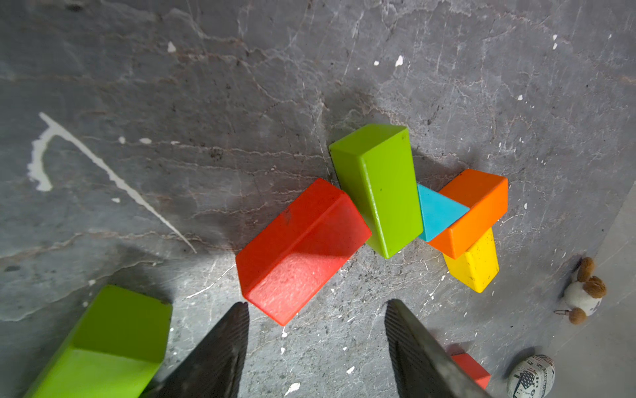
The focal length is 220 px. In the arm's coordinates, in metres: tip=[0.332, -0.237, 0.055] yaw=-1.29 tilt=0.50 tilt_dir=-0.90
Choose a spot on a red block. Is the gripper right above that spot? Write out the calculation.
Red block: pixel (290, 260)
Spot straight below the gripper: (307, 302)
Error right in the image ≈ -0.008 m
Error up in the image ≈ 0.023 m
Image right, in the arm's axes = (cos(yaw), sin(yaw)) = (cos(-1.29), sin(-1.29)) = (0.277, -0.961)
Image up, in the arm's axes = (-sin(yaw), cos(yaw)) = (0.961, 0.277)
Move = error right × image right + error up × image up = -0.008 × (0.277, -0.961) + 0.023 × (0.961, 0.277) = (0.020, 0.014) m
Goal = tip + move = (0.332, -0.237) + (0.020, 0.014) = (0.352, -0.223) m
Length of the move = √(0.020² + 0.014²) = 0.024 m
Lined up (within 0.02 m)? 0.024 ≥ 0.02, so no
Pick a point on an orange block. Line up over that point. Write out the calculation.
Orange block: pixel (478, 188)
Spot straight below the gripper: (307, 302)
Error right in the image ≈ 0.133 m
Error up in the image ≈ 0.033 m
Image right, in the arm's axes = (cos(yaw), sin(yaw)) = (cos(-1.29), sin(-1.29)) = (0.277, -0.961)
Image up, in the arm's axes = (-sin(yaw), cos(yaw)) = (0.961, 0.277)
Move = error right × image right + error up × image up = 0.133 × (0.277, -0.961) + 0.033 × (0.961, 0.277) = (0.069, -0.119) m
Goal = tip + move = (0.332, -0.237) + (0.069, -0.119) = (0.401, -0.356) m
Length of the move = √(0.069² + (-0.119)²) = 0.138 m
Lined up already (within 0.02 m)? 0.138 ≥ 0.02, so no
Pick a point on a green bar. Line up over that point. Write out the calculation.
Green bar: pixel (107, 361)
Spot straight below the gripper: (307, 302)
Error right in the image ≈ -0.073 m
Error up in the image ≈ 0.004 m
Image right, in the arm's axes = (cos(yaw), sin(yaw)) = (cos(-1.29), sin(-1.29)) = (0.277, -0.961)
Image up, in the arm's axes = (-sin(yaw), cos(yaw)) = (0.961, 0.277)
Move = error right × image right + error up × image up = -0.073 × (0.277, -0.961) + 0.004 × (0.961, 0.277) = (-0.016, 0.071) m
Goal = tip + move = (0.332, -0.237) + (-0.016, 0.071) = (0.316, -0.166) m
Length of the move = √((-0.016)² + 0.071²) = 0.073 m
Lined up already (within 0.02 m)? 0.073 ≥ 0.02, so no
